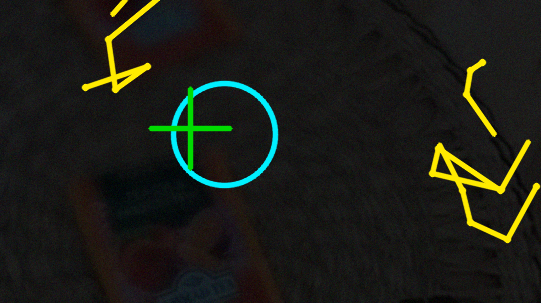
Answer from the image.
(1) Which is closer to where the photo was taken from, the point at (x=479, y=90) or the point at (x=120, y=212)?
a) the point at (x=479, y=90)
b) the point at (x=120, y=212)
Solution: b
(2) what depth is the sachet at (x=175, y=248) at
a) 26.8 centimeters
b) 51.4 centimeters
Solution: a
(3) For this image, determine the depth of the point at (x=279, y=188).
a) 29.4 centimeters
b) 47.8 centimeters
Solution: a
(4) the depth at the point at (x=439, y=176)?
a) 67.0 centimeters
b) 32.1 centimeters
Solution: b
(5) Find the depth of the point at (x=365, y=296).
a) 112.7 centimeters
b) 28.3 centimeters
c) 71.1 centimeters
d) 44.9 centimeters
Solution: b
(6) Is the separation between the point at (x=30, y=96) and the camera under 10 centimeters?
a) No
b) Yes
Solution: a
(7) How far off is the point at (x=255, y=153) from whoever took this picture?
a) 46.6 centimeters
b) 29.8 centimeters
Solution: b
